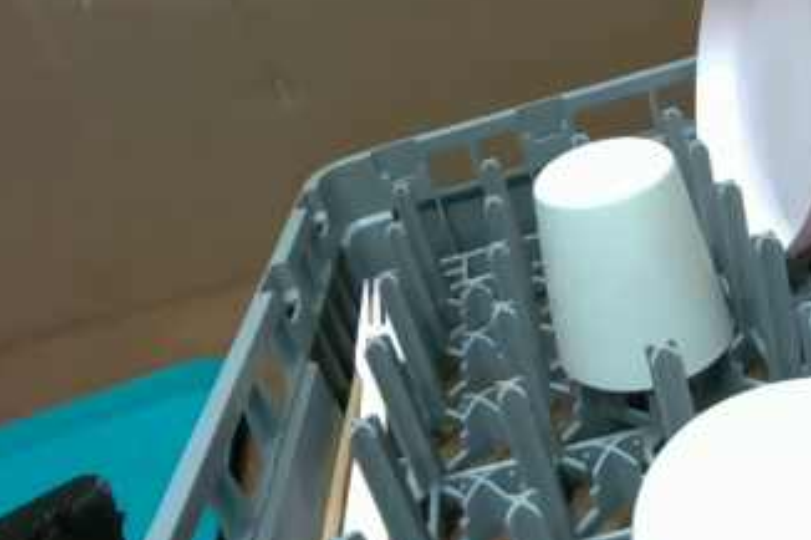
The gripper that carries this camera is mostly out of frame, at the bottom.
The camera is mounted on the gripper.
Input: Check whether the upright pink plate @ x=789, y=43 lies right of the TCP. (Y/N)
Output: Y.
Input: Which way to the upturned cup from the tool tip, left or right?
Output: right
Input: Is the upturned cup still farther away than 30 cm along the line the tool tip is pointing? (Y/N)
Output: N.
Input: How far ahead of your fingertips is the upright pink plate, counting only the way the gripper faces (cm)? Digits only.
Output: 32.2
